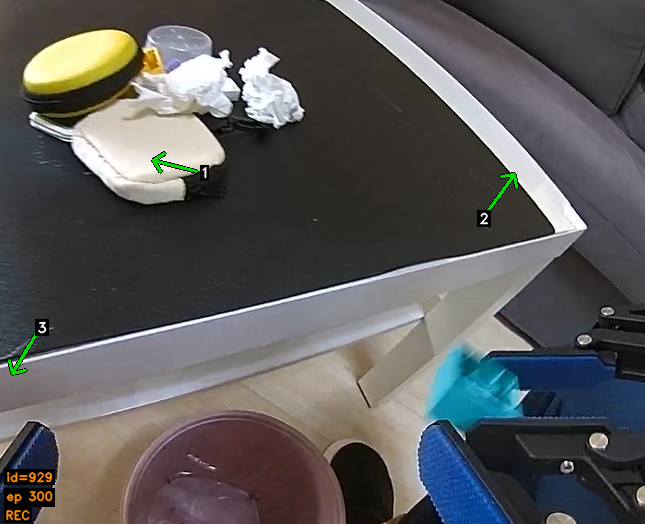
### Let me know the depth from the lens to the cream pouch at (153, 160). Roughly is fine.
Looks like 22 cm.

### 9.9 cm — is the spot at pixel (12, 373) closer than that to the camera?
no

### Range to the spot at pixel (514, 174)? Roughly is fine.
Around 42 cm.

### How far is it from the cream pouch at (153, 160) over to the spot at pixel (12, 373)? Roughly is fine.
I'd say 13 cm.

